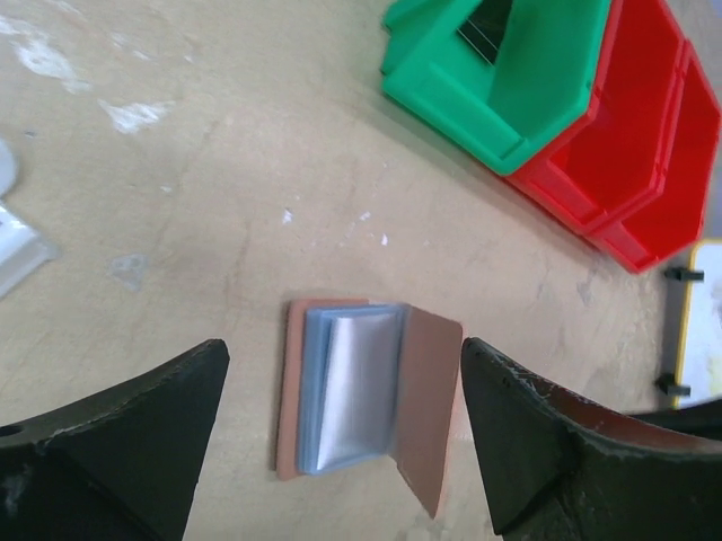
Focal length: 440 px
checking depth order, the spot at (204, 264) or the spot at (174, 427) nearer the camera?
A: the spot at (174, 427)
B: the spot at (204, 264)
A
Can you see whether the spot at (522, 28) or the spot at (355, 147) is farther from the camera?
A: the spot at (522, 28)
B: the spot at (355, 147)
A
Need depth of the spot at (360, 522) from the camera.
A: 176 mm
B: 487 mm
C: 292 mm
C
Need to know if the spot at (271, 294) is further from the camera than the spot at (490, 134).
A: No
B: Yes
A
In three-dimensional space, how far apart are the spot at (360, 522) and the spot at (522, 28)?
A: 382 mm
B: 819 mm
A
